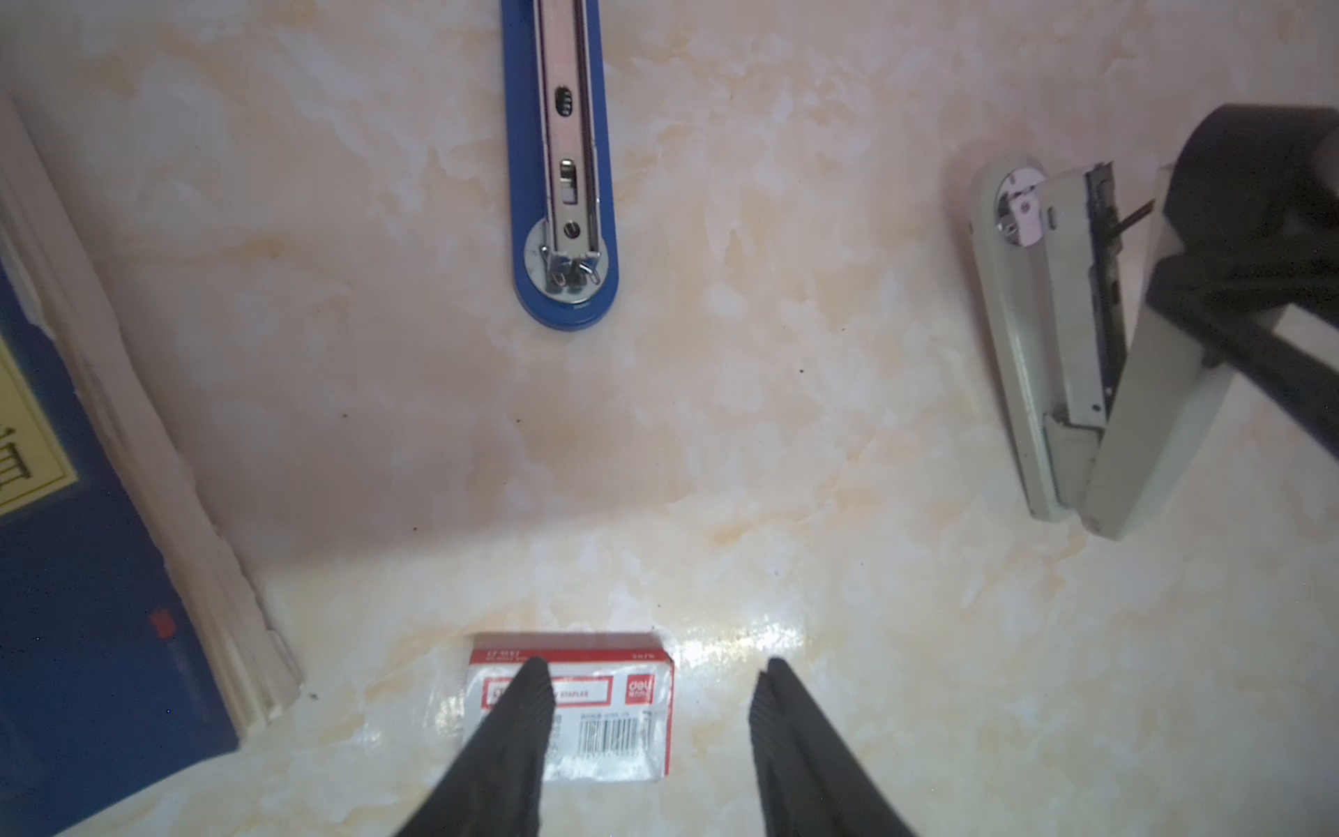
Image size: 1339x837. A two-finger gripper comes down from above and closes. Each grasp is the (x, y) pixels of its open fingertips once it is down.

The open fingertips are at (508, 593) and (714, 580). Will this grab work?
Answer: No

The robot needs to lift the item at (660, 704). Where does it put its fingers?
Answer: [[527, 715], [693, 697]]

